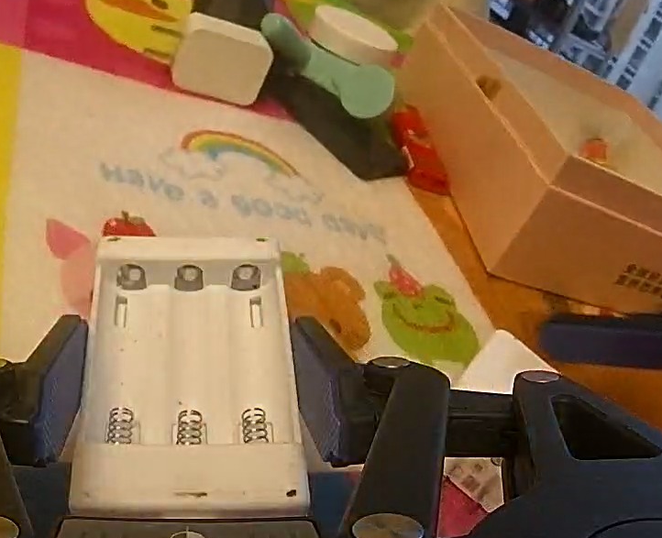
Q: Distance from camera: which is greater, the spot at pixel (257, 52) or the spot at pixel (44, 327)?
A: The spot at pixel (257, 52)
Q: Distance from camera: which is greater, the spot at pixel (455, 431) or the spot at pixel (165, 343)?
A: The spot at pixel (165, 343)
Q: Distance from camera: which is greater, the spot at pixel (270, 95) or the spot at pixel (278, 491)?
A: The spot at pixel (270, 95)
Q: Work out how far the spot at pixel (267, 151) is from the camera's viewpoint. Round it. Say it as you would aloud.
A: Thirty centimetres
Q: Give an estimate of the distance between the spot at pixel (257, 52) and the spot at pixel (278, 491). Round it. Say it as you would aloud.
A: Twenty-four centimetres
